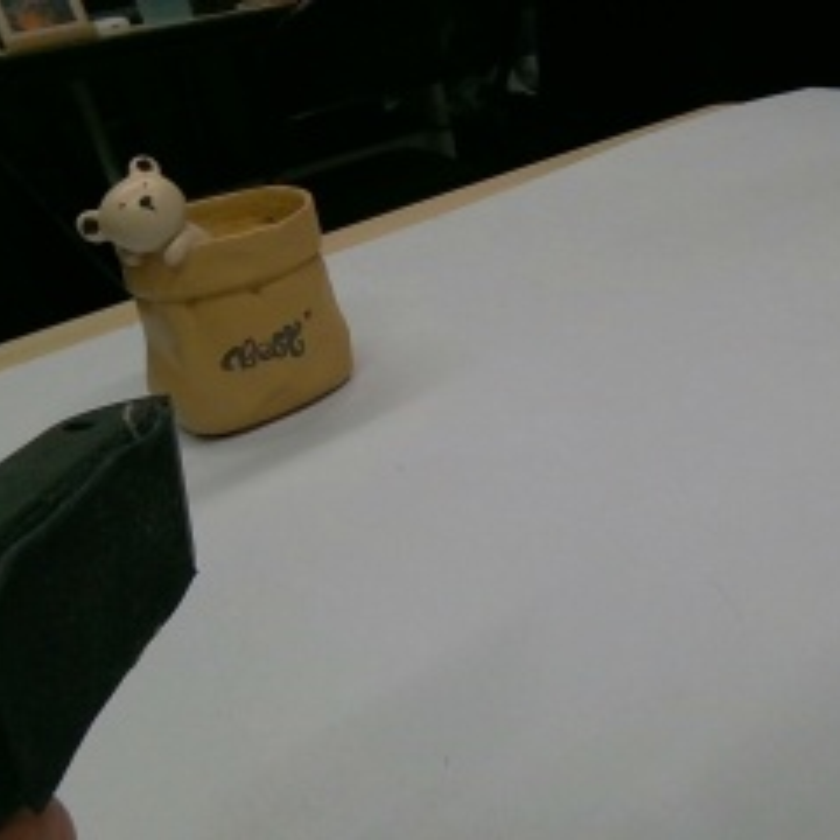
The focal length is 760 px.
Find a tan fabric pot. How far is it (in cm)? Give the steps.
Position in the image: (243, 316)
Endpoints: (146, 335), (331, 284)
Apparent size = sqrt((331 - 146)^2 + (335 - 284)^2) = 192 px
Physical size: about 7.2 cm
Distance from the camera = focal length * physical size / apparent size = 760 * 7.2 / 192 = 28.5 cm
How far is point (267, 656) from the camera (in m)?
0.207
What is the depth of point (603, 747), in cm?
17.1
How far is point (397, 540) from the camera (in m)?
0.239
